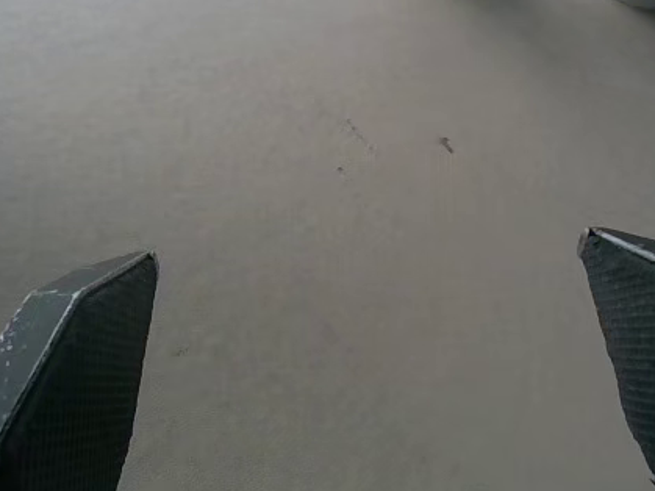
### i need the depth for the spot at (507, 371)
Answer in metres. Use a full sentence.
The distance between the lens and the spot at (507, 371) is 0.174 m.

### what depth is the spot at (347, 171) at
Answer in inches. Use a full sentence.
Relative to the camera, the spot at (347, 171) sits at a depth of 8.1 in.

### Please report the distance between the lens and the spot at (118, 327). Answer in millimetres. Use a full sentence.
The spot at (118, 327) has a depth from the camera of 83 mm.

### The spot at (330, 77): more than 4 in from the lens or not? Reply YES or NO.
YES

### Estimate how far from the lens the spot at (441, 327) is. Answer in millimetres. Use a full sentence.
The spot at (441, 327) appears at a camera distance of 176 mm.

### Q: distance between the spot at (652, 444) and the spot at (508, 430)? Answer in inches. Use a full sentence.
The segment joining the spot at (652, 444) and the spot at (508, 430) has a length of 3.2 in.

